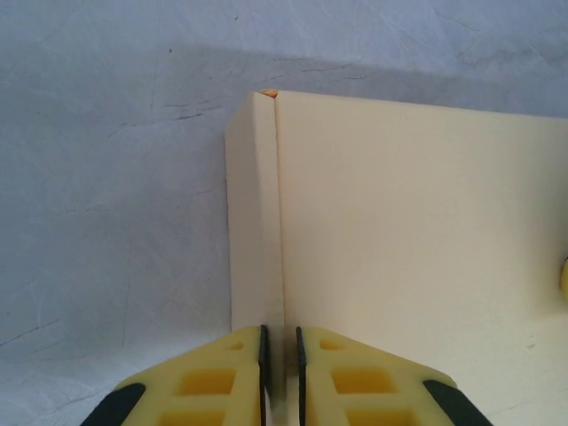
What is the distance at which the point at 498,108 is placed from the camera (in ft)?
0.580

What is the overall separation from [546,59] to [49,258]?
254mm

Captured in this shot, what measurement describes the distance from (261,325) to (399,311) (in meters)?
0.042

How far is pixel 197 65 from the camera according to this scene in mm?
124

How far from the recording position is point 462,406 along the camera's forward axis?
0.181ft

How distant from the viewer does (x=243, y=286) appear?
10.7cm

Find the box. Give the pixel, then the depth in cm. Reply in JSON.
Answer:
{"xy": [399, 223], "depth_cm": 10.2}

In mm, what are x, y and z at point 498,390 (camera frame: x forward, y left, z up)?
(118, -75, -60)

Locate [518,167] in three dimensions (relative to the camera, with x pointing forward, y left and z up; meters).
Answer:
(0.123, -0.086, 0.017)

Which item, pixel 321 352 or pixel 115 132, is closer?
pixel 321 352

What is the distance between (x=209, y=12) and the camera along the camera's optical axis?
0.126 metres

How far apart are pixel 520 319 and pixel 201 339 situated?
0.112m

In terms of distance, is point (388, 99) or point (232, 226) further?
point (388, 99)

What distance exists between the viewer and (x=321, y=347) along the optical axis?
0.077m

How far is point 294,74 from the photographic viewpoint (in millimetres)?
137

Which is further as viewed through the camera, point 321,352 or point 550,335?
point 550,335

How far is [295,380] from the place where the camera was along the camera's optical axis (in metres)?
0.090

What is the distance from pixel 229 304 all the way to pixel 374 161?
2.80 inches
